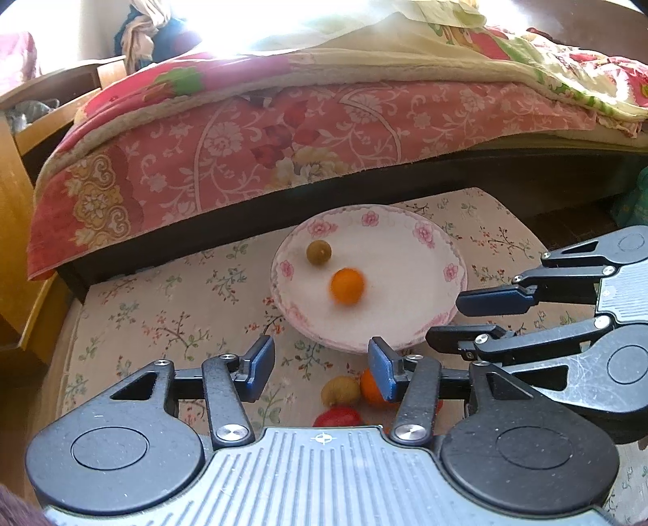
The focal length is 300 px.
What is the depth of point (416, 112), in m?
0.324
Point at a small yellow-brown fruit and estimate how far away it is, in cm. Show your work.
Position in the image: (343, 389)
Opposite edges: (321, 392), (360, 390)
Apparent size = √((360 - 321)² + (392 - 390)²) = 39 px
Actual size ≈ 2.8 cm
Distance = focal length · actual size / apparent size = 300 · 2.8 / 39 = 21.5 cm
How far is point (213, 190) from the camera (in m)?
0.317
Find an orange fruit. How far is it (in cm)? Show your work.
Position in the image: (347, 282)
Opposite edges: (347, 268), (347, 304)
Apparent size = 304 - 268 = 36 px
Actual size ≈ 3.3 cm
Distance = focal length · actual size / apparent size = 300 · 3.3 / 36 = 27.5 cm
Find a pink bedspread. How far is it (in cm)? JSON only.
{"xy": [212, 155], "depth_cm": 29.9}
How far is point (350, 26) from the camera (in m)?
0.294
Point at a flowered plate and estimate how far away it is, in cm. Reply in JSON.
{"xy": [412, 267], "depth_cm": 29.8}
